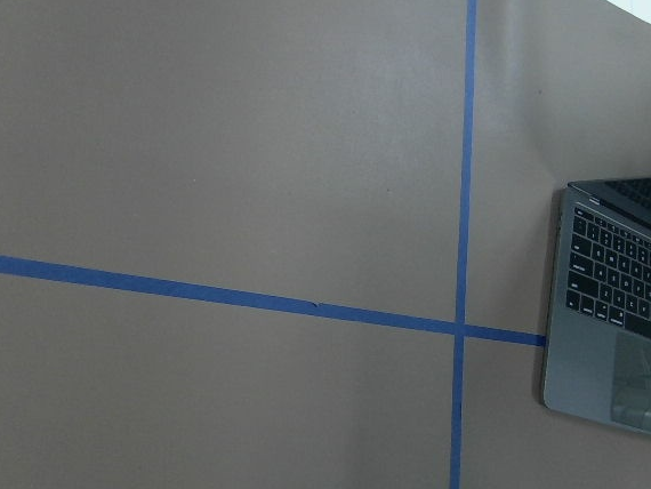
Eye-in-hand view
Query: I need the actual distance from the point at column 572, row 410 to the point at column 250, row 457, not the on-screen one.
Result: 11.8 inches.
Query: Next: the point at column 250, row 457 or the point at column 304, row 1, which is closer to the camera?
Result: The point at column 250, row 457.
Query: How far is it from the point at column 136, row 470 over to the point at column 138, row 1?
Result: 12.0 inches.
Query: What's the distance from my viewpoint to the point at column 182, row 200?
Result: 14.0 inches.
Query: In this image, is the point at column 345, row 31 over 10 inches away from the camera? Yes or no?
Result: Yes.
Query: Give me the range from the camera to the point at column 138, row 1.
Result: 14.2 inches.
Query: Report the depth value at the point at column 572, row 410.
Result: 18.8 inches.
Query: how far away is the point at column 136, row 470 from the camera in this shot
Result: 12.6 inches.
